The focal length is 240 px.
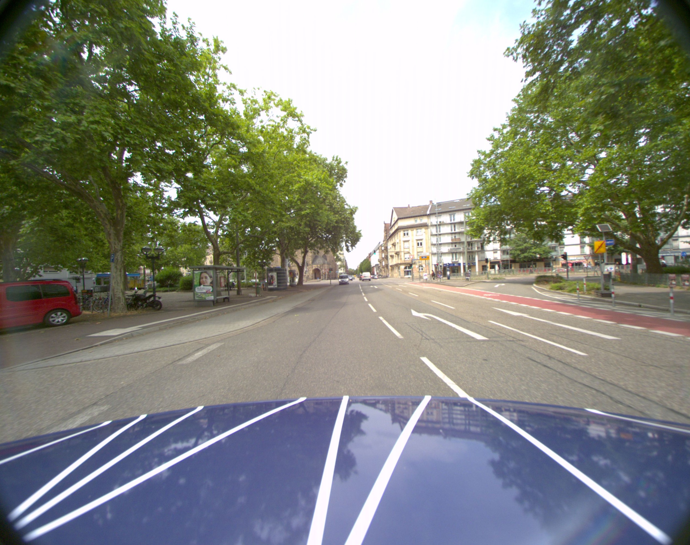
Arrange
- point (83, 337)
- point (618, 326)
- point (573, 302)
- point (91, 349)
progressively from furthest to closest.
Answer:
1. point (573, 302)
2. point (83, 337)
3. point (618, 326)
4. point (91, 349)

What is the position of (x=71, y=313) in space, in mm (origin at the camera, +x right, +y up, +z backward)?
(-10804, -1504, -9519)

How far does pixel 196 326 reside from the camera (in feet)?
31.2

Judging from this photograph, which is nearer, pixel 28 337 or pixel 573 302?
pixel 28 337

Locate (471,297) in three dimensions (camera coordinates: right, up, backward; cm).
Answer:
(770, -134, -1487)

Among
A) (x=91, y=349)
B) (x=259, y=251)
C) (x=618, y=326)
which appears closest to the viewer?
(x=91, y=349)

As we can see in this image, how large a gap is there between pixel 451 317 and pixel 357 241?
36.1 meters

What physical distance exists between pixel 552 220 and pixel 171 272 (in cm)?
5021

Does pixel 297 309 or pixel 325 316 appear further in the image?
pixel 297 309

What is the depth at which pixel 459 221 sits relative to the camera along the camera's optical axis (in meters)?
67.7

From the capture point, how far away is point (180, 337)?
754 centimetres

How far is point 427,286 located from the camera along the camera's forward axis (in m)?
26.9

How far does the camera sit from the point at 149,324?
9.41m

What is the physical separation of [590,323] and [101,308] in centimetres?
2180

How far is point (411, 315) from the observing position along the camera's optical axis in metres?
9.34

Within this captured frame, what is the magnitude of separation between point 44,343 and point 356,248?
42.4 m

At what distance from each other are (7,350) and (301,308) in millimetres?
10228

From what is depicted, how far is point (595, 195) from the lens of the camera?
18.2 m

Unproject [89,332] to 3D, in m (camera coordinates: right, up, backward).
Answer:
(-8.66, -1.94, -8.16)

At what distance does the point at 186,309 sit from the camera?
14507 millimetres

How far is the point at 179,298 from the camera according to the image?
22.9 metres

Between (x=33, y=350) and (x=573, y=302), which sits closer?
(x=33, y=350)

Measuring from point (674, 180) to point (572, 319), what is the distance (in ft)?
50.1
